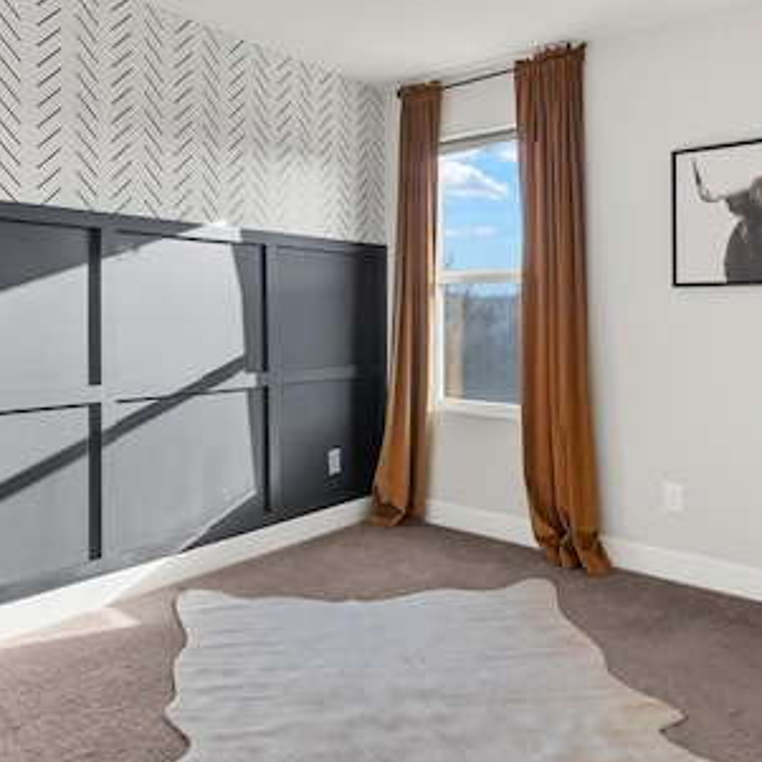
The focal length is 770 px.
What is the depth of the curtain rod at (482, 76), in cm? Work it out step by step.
Endpoints: (442, 86), (512, 69)
True span: about 37.1 cm
Span in the image = sqrt((512 - 442)^2 + (86 - 69)^2) = 72 px
Distance from the camera = focal length * true span / span in the image = 770 * 37.1 / 72 = 396.8 cm
